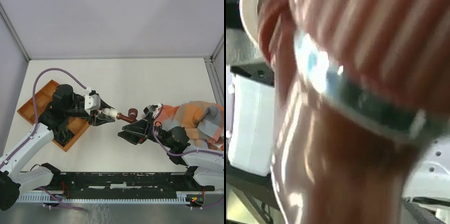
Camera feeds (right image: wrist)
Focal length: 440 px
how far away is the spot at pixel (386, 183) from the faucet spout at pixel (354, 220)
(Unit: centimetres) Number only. 0.7
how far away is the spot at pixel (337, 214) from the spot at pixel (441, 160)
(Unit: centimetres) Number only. 39.6
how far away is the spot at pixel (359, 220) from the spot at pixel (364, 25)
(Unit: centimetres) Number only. 2.9
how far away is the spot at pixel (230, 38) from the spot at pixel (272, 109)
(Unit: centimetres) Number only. 20.9
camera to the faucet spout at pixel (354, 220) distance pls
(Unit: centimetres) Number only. 6.4
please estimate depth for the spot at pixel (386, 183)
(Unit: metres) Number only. 0.065
